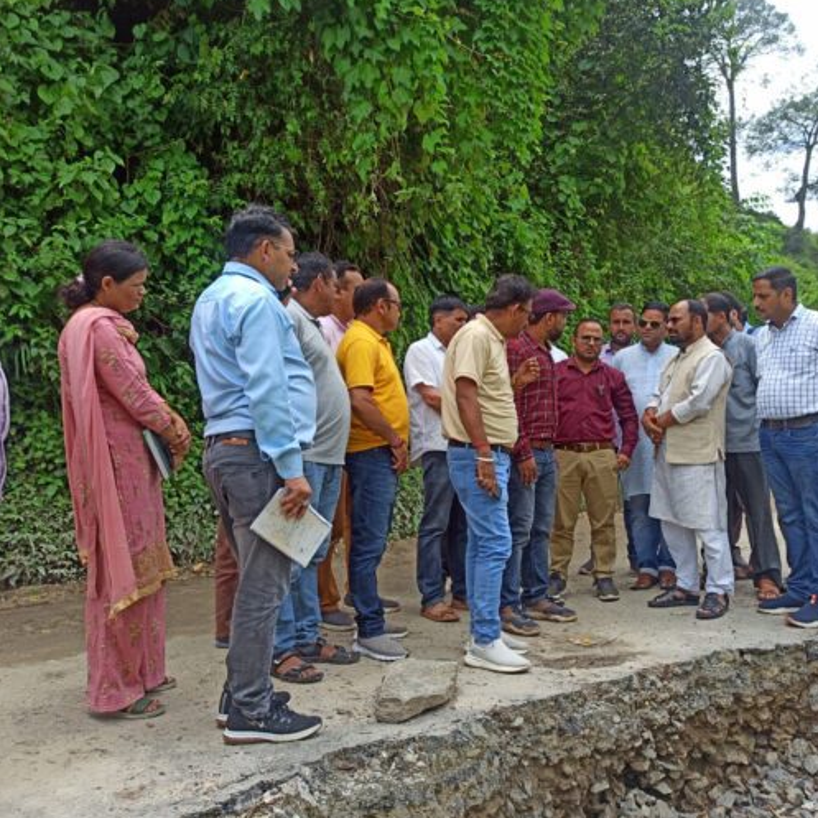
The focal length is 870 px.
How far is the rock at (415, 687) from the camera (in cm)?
338.5
